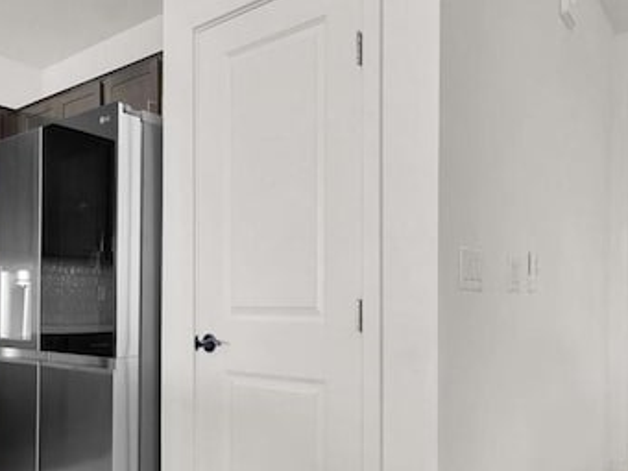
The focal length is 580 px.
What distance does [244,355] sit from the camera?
1965mm

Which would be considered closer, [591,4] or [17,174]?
[17,174]

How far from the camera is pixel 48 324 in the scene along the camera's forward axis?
2426mm

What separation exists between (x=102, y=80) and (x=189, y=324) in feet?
6.89

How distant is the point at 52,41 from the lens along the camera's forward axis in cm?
402

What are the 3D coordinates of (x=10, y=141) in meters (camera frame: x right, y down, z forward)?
(-1.35, -0.41, 2.69)

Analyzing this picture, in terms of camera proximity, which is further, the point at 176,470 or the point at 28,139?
the point at 28,139

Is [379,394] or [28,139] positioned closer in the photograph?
[379,394]

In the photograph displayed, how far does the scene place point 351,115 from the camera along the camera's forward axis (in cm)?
175

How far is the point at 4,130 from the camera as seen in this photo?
406cm

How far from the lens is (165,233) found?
2.27 m

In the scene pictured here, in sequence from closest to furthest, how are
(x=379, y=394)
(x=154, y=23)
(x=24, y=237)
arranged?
(x=379, y=394), (x=24, y=237), (x=154, y=23)

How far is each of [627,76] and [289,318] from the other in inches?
119

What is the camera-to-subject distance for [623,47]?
3721 millimetres

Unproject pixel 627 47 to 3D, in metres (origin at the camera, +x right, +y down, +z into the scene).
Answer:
(1.96, -1.17, 3.71)

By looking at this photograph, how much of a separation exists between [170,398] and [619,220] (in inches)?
113

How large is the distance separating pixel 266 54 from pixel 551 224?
1.37 metres

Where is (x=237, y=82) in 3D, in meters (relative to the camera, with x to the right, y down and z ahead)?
(-0.26, -0.52, 2.09)

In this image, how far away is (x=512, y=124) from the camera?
81.3 inches

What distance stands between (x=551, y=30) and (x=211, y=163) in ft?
5.06

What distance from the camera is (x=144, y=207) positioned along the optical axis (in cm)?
228

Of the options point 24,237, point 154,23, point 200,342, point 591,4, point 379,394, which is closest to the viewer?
point 379,394

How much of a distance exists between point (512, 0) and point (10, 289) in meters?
2.35
